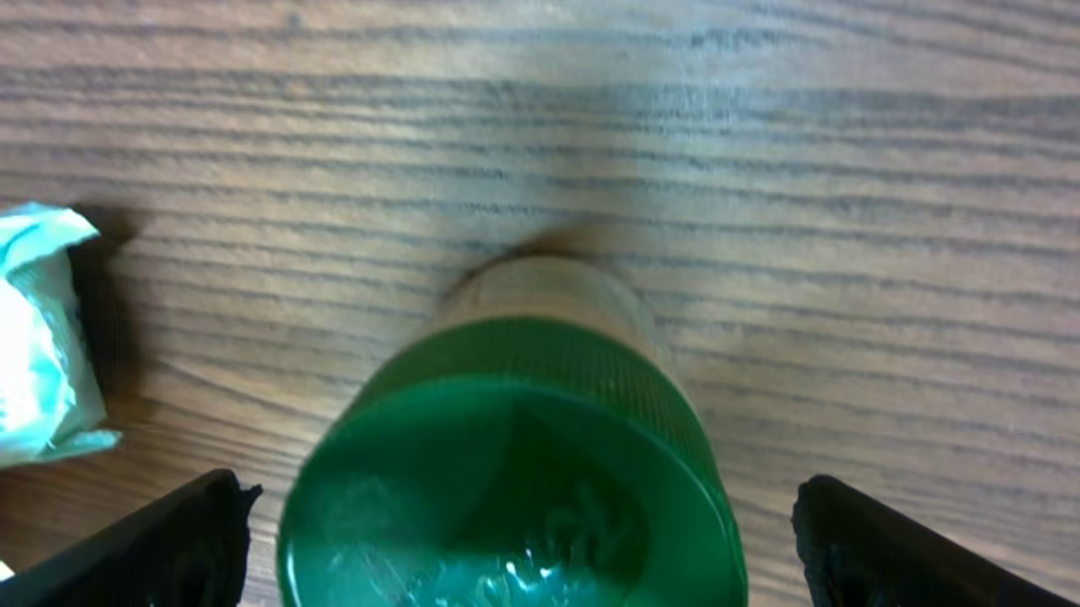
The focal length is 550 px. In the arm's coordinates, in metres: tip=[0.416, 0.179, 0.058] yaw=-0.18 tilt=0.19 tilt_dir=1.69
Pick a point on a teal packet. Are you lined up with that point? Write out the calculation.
Teal packet: at (51, 395)
Spot straight below the gripper: (533, 501)
Gap right in the image ≈ -0.121 m
Gap up in the image ≈ 0.000 m
Image right, in the arm's axes = (cos(yaw), sin(yaw)) = (cos(-0.18), sin(-0.18)) = (0.984, -0.179)
Image up, in the arm's axes = (-sin(yaw), cos(yaw)) = (0.179, 0.984)
Move = gap right * image right + gap up * image up = -0.121 * (0.984, -0.179) + 0.000 * (0.179, 0.984) = (-0.119, 0.022) m
Target = tip + move = (0.416, 0.179) + (-0.119, 0.022) = (0.297, 0.201) m
Length of the move = sqrt((-0.119)^2 + 0.022^2) = 0.121 m
Lined up (within 0.02 m)? 0.121 >= 0.02, so no
